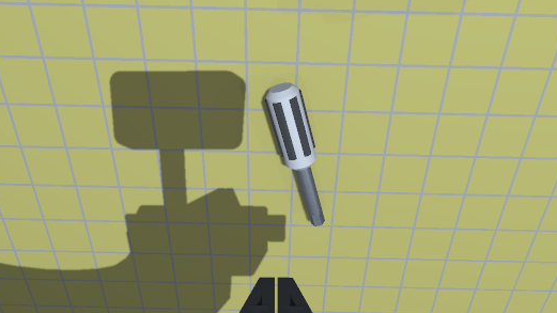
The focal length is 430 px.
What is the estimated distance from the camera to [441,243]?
0.316m

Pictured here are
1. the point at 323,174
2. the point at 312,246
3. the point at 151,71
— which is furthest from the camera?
the point at 312,246

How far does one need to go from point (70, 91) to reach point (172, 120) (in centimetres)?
6.3

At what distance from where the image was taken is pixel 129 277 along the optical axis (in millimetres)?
336

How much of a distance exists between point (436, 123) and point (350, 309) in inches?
6.80

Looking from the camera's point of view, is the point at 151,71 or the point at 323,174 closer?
the point at 151,71

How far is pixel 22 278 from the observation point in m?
0.338

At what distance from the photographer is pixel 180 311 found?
354 mm

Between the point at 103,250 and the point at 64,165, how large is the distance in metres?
0.075

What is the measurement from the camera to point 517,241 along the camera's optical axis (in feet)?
1.031

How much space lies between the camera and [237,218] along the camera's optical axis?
30.7cm

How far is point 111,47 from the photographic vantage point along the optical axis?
0.249m

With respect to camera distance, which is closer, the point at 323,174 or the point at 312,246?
the point at 323,174

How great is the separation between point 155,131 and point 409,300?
0.784 feet

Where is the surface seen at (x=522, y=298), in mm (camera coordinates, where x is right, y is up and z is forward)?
(196, -115, 342)

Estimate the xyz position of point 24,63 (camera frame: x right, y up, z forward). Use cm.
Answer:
(-15.0, 5.5, 25.4)

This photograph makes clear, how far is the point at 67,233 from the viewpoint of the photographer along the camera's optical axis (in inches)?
12.42
